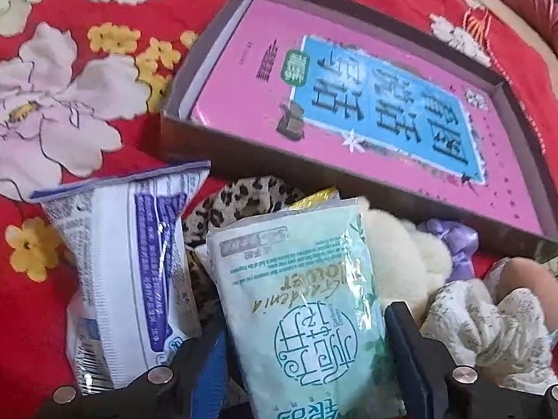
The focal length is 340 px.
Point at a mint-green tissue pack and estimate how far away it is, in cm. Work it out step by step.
Position in the image: (306, 312)
Endpoints: (234, 344), (382, 307)
Apparent size = √((382 - 234)² + (344 - 307)²) = 153 px
Actual size ≈ 4.7 cm
Distance from the camera = focal length × actual size / apparent size = 340 × 4.7 / 153 = 10.4 cm
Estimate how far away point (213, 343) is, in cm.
9.0
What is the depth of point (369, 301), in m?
0.104
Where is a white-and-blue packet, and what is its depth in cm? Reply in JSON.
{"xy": [129, 273], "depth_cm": 9.9}
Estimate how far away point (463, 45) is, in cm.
39.6
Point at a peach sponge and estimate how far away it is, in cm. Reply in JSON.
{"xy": [527, 284], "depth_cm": 16.2}
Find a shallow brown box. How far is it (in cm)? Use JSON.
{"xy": [223, 24], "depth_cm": 21.4}
